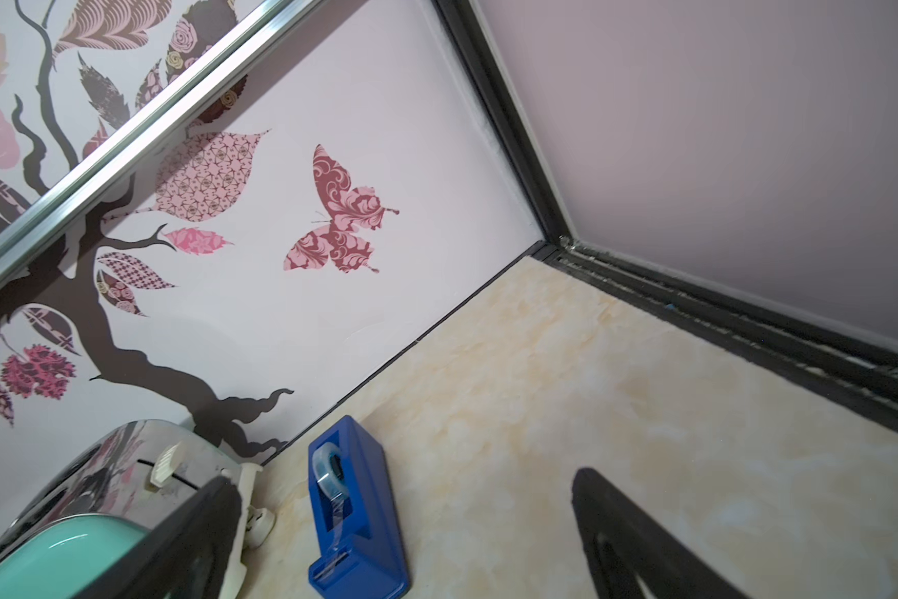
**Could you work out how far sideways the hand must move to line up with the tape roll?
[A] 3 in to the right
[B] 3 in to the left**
[B] 3 in to the left

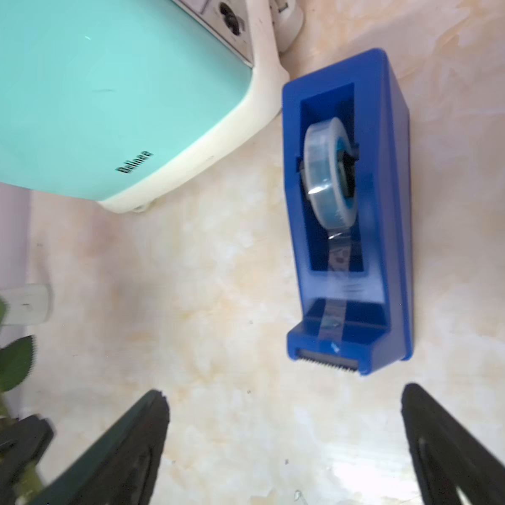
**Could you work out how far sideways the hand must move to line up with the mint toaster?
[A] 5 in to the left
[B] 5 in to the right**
[A] 5 in to the left

